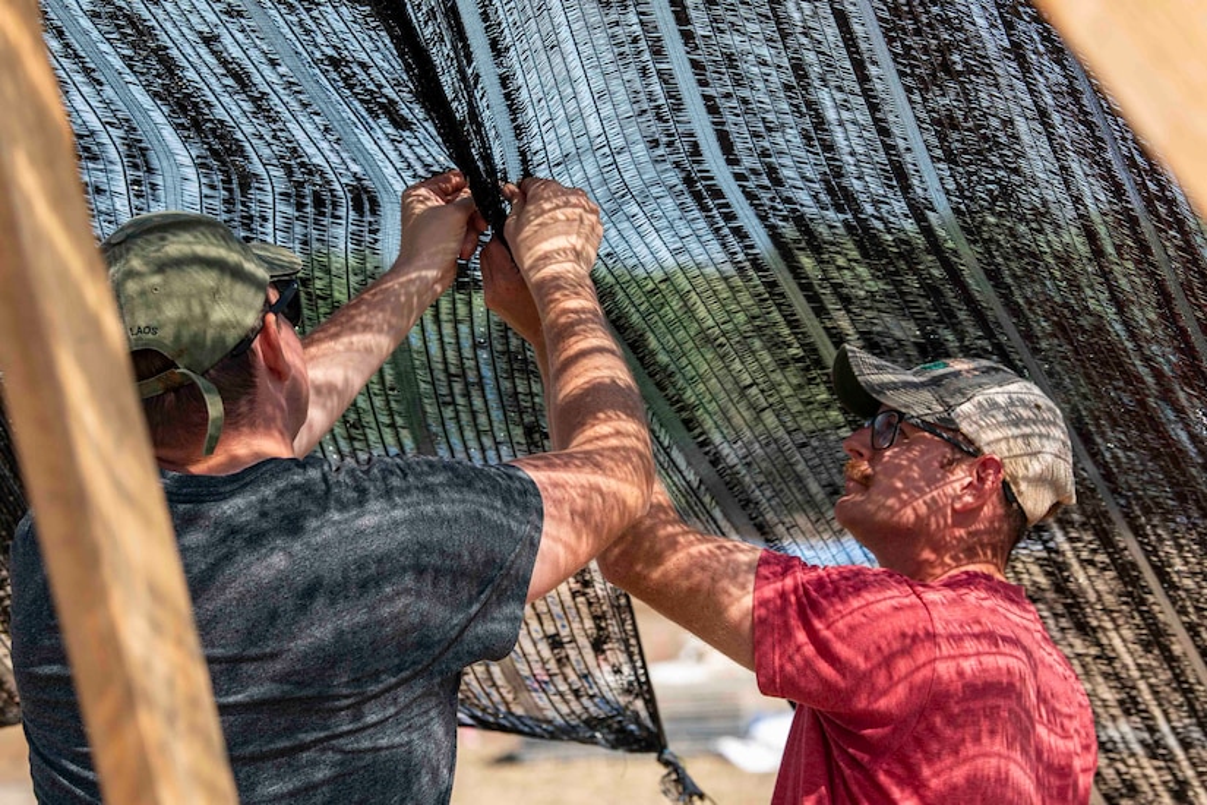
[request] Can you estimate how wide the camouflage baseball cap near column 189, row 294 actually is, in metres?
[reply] 0.19 m
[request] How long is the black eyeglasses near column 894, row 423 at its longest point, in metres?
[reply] 0.18 m
